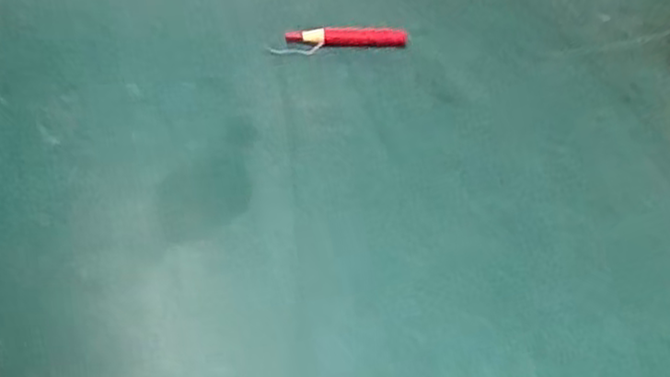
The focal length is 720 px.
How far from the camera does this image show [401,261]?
0.345m

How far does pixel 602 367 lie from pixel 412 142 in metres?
0.154

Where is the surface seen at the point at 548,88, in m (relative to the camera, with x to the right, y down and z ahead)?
(0.130, -0.059, 0.459)

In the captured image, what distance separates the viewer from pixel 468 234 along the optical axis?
1.190 ft

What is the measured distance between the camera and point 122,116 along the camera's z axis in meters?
0.385

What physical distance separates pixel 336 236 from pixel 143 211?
94mm

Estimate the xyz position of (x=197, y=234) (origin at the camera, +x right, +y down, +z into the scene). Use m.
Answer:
(-0.066, 0.023, 0.338)

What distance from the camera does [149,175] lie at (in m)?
0.359

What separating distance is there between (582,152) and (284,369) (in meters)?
0.219

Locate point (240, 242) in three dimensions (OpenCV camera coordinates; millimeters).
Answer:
(-45, 26, 337)

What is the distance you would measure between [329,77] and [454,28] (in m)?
0.107

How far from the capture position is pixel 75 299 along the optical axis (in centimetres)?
30.5

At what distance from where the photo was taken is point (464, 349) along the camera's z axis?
1.032 ft

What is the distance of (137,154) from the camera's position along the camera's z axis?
36.7cm

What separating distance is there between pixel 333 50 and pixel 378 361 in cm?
21.1

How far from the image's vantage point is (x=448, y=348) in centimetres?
31.4

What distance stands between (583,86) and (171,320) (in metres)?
0.297

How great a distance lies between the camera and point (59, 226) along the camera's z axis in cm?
33.0
